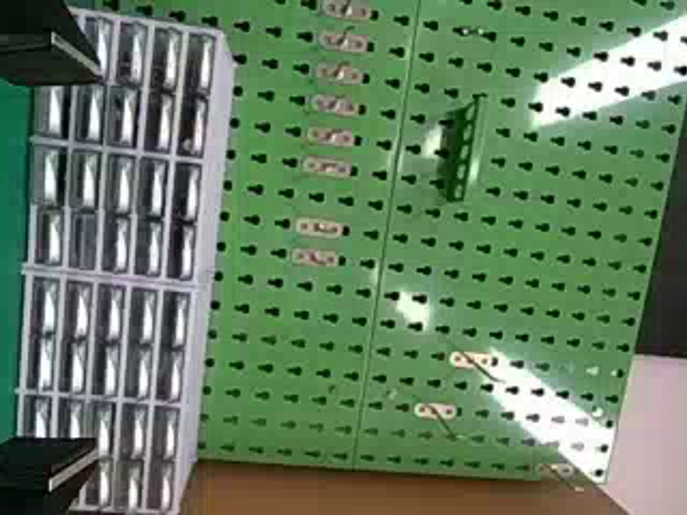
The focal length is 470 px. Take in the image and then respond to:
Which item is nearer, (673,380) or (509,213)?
(509,213)

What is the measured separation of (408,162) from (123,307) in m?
0.495

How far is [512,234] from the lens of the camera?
2.643 feet

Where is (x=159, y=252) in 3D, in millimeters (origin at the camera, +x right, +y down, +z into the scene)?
(-250, -7, 622)

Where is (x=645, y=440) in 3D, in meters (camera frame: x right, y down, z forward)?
(0.648, 0.396, 1.005)

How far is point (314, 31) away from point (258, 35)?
8.8 centimetres

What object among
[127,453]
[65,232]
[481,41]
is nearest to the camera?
[65,232]

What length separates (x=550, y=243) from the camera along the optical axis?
81.4 centimetres

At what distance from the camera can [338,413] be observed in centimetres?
81.0

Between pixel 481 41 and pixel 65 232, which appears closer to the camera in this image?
pixel 65 232

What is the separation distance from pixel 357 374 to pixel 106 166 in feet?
1.680

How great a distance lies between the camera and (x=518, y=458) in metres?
0.857

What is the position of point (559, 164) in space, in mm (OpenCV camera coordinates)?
(365, -159, 797)

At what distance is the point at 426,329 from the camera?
0.811 metres

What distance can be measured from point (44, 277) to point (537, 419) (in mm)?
852

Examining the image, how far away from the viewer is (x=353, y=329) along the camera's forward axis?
797 millimetres

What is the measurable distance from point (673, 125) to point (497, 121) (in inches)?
12.55

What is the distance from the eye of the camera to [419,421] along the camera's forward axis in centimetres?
82.8

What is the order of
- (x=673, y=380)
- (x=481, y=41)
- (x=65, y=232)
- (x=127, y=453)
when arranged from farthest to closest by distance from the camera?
(x=673, y=380) → (x=481, y=41) → (x=127, y=453) → (x=65, y=232)

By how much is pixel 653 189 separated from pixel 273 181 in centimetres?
65.8

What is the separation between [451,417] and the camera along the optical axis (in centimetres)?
83.4

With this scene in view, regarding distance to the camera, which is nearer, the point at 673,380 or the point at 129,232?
the point at 129,232

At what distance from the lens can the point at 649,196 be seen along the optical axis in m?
0.820
